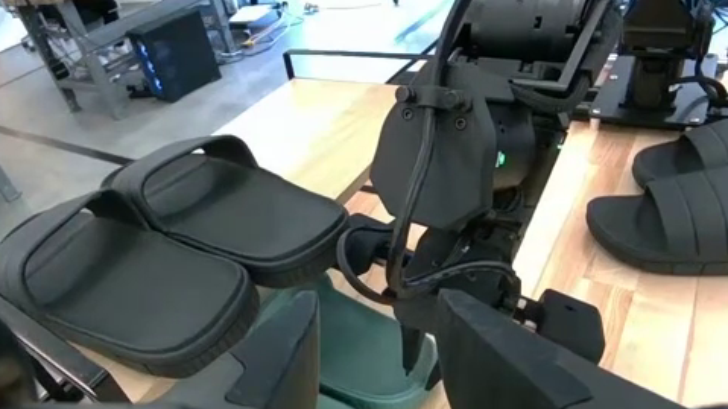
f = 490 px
Give me the range from the camera to pixel <503, 99>. Give it in metres. Tell me briefly.
Somewhere near 0.23 metres.

Depth of pixel <575, 266> from the viewer in metres? Tell me briefly.
0.48 metres or so.

how far away is pixel <140, 184> from pixel <503, 99>
Give it in metres. Tell me briefly.
Straight line: 0.24 metres.

How far off is pixel <52, 178> from whoever took this picture in metres? Answer in a sentence.
The camera is 2.72 metres from pixel <52, 178>.

Determine whether pixel <692, 164> is located at a distance greater than 1 metre from the camera. Return a boolean.
False

Tell me the distance from the viewpoint to pixel <190, 309>. Give it in metres. Tell me briefly.
0.25 metres from the camera.

From this vantage point, how far off is pixel <432, 248> in metres? Tell me briefly.
About 0.29 metres.

